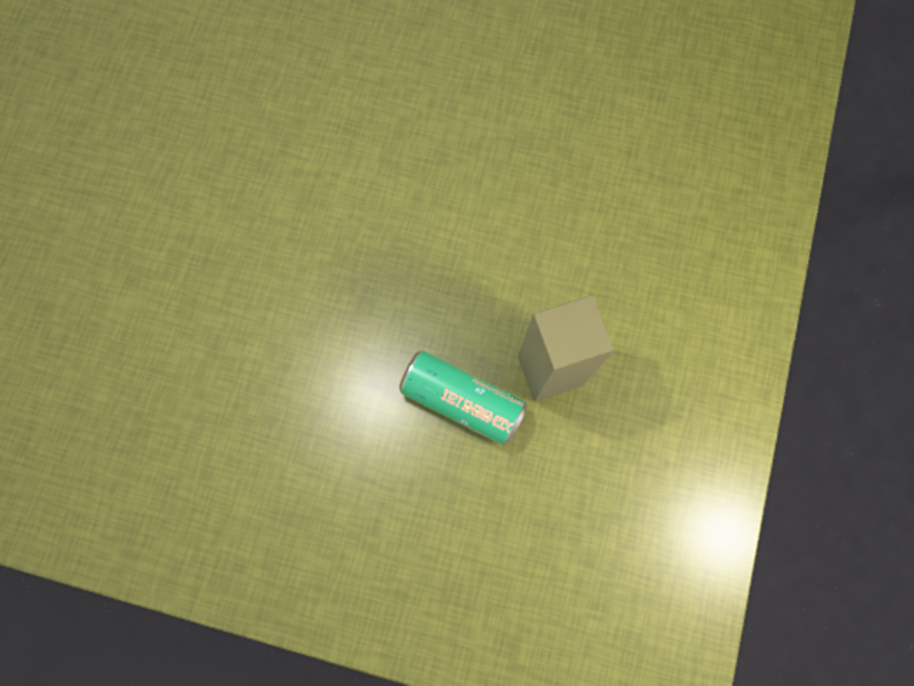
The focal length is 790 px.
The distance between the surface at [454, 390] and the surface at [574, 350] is 17 cm.
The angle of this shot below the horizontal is 76°.
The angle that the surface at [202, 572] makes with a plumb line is 90°.
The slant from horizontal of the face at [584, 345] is 0°.
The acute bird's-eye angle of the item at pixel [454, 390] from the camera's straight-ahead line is 65°.
